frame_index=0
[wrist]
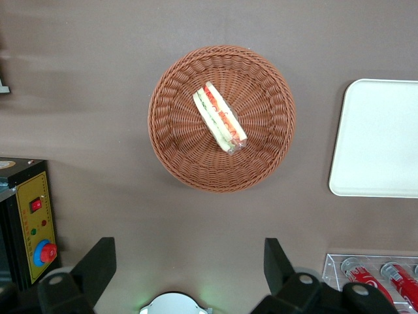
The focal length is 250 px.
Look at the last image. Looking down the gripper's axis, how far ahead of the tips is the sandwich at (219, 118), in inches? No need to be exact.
Estimated 12 inches.
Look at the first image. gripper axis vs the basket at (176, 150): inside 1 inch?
no
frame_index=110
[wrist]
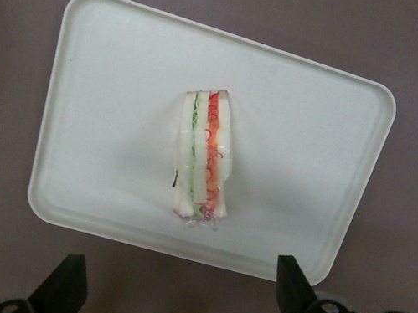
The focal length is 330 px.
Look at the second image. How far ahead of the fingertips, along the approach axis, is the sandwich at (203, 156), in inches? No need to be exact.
About 6 inches, forward only.
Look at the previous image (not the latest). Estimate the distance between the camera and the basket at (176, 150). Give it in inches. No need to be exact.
22 inches.
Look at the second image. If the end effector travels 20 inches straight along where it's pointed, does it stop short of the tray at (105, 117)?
no
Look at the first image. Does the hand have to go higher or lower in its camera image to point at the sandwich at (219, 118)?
Needs to go up.
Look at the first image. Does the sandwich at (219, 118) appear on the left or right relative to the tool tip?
Confirmed: right.
